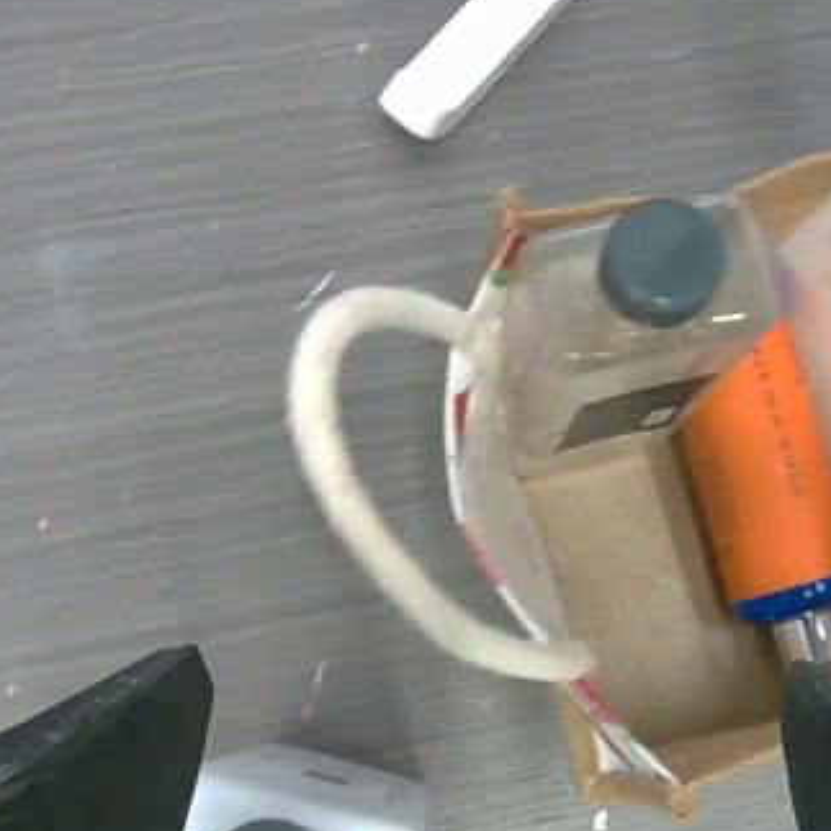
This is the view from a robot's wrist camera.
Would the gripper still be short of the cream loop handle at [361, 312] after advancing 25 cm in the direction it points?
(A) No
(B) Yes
A
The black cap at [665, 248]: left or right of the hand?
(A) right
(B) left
A
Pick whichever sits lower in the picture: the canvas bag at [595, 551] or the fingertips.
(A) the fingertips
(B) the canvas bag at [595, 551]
A
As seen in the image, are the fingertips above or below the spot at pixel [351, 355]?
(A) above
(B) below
B
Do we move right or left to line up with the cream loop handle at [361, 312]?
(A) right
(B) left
B
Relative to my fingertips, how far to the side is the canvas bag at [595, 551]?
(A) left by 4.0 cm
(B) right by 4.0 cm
B
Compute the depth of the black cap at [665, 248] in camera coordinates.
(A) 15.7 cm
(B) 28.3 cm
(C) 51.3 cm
B
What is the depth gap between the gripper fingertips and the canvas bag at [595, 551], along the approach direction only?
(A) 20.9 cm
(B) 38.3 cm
A
